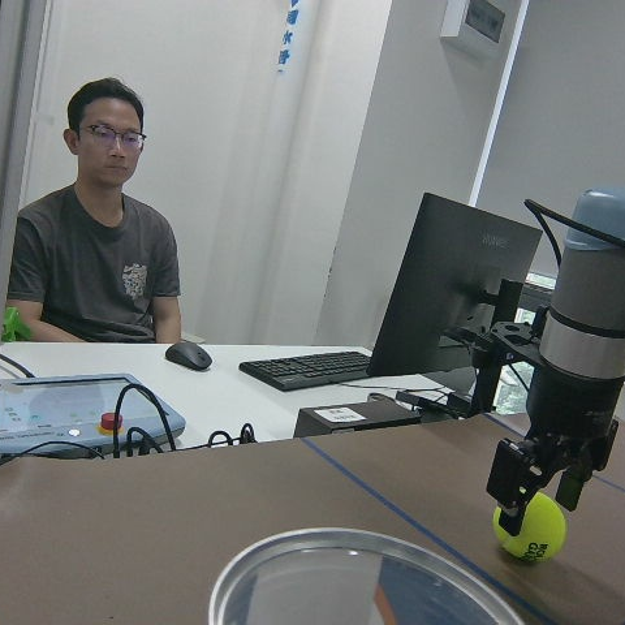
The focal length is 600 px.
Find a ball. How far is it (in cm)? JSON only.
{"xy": [539, 539], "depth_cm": 58.0}
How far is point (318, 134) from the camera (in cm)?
246.5
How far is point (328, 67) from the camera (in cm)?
244.7
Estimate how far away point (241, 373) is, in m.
1.309
